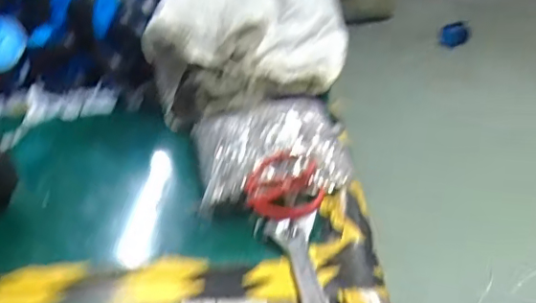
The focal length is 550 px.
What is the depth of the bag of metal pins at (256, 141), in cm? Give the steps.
Edge pixels: (199, 167), (347, 149)
Actual size ≈ 23.3 cm
Apparent size = √((347 − 199)² + (167 − 149)²) = 149 px
Distance from the camera = focal length × actual size / apparent size = 550 × 23.3 / 149 = 86.0 cm
